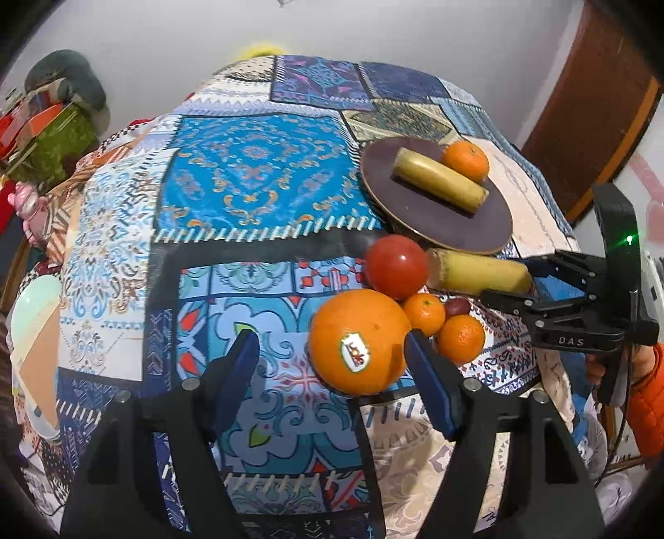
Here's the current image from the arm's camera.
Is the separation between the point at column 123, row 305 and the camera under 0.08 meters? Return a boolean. False
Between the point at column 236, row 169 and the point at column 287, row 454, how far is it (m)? 0.260 meters
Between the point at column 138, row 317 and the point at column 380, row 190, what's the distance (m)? 0.255 meters
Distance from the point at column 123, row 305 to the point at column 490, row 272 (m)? 0.320 meters
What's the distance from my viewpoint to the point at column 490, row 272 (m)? 0.189 meters
